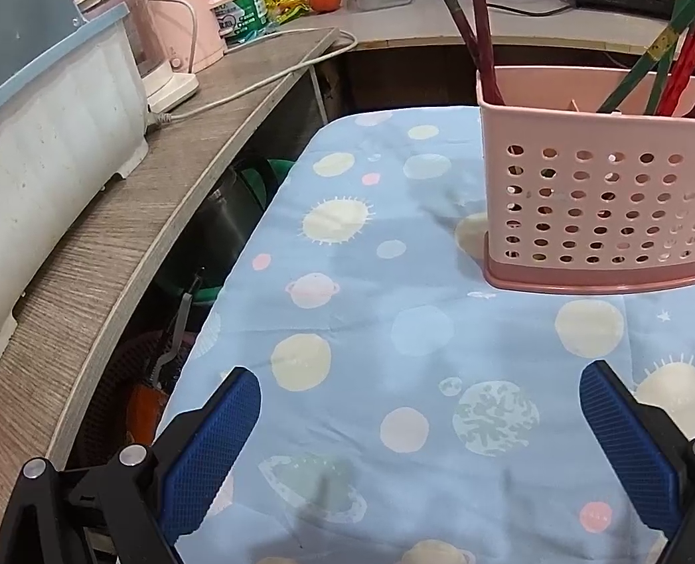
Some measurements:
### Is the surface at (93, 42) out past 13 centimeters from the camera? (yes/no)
yes

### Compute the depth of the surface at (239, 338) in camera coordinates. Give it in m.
approximately 0.318 meters

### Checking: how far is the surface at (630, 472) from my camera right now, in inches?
approximately 2.7 inches

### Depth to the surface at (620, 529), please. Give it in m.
approximately 0.160 meters

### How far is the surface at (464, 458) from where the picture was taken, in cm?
approximately 21.8 centimeters

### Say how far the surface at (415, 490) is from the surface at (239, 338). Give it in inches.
approximately 7.0 inches

